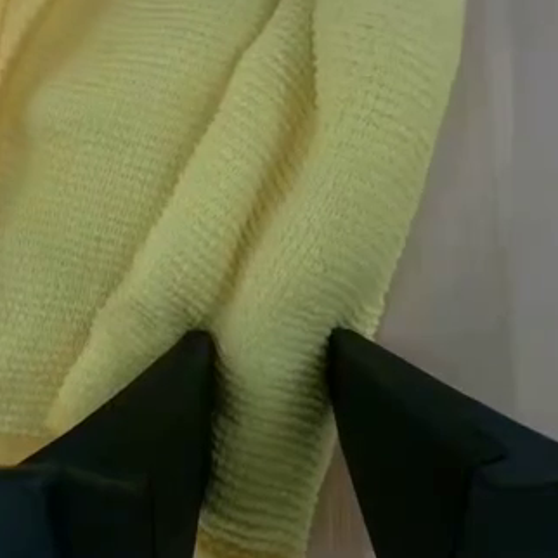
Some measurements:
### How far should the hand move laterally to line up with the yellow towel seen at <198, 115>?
1.4 cm to the left.

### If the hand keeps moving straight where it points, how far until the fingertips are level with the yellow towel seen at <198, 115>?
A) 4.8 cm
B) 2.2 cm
B) 2.2 cm

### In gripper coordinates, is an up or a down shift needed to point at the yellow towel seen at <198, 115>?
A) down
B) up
B) up

